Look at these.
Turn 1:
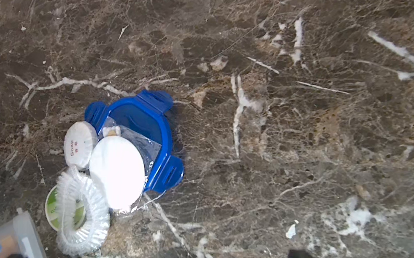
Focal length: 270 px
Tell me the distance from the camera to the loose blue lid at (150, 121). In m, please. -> About 0.237 m
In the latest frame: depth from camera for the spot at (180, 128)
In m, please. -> About 0.258 m
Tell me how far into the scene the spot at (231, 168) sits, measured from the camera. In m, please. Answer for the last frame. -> About 0.249 m
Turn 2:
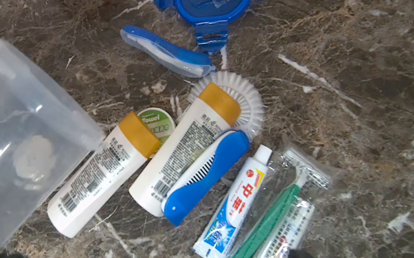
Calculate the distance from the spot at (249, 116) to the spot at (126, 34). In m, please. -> About 0.151 m
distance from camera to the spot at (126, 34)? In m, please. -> About 0.276 m
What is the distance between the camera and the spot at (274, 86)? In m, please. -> About 0.282 m
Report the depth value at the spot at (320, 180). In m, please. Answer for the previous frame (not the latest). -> About 0.242 m
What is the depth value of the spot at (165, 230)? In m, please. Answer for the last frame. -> About 0.255 m
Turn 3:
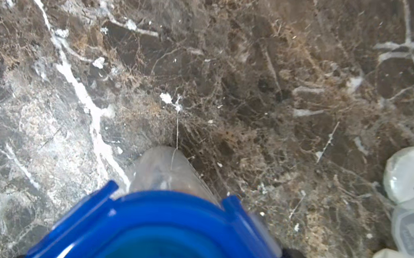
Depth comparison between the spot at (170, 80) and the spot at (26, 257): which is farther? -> The spot at (170, 80)
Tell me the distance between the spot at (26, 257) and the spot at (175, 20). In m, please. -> About 0.186 m
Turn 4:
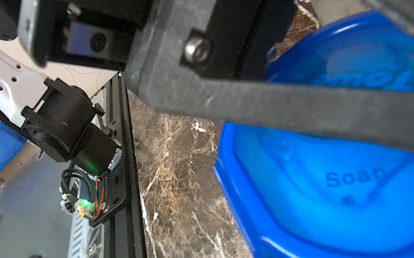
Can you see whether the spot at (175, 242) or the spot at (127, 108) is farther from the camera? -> The spot at (127, 108)
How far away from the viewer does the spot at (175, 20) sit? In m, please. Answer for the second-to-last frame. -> About 0.216 m
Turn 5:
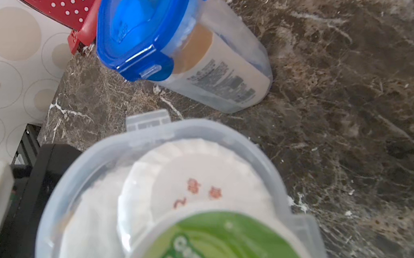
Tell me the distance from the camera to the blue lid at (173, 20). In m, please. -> About 0.145 m
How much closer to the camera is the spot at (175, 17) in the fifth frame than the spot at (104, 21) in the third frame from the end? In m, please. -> 0.064 m
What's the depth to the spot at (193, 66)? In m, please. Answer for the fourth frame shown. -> About 0.070 m
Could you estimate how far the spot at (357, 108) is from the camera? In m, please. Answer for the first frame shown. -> About 0.246 m
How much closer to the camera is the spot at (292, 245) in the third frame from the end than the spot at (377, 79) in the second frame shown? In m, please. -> 0.038 m
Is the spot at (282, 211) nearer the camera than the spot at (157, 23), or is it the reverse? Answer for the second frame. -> The spot at (282, 211)
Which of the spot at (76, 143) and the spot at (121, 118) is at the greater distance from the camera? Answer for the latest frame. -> The spot at (76, 143)
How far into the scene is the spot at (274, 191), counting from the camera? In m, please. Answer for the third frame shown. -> About 0.239 m
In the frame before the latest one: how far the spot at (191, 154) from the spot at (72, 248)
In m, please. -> About 0.212 m
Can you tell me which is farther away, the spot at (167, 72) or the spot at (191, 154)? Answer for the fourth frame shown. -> The spot at (191, 154)
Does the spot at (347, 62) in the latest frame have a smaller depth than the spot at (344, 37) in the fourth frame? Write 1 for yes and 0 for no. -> 0
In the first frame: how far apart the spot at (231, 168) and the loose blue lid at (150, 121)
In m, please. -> About 0.082 m
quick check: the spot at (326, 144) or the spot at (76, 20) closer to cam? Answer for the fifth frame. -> The spot at (326, 144)
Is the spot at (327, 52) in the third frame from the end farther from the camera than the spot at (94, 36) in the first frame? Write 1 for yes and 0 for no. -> 0
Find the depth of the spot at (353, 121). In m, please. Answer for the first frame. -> About 0.245 m
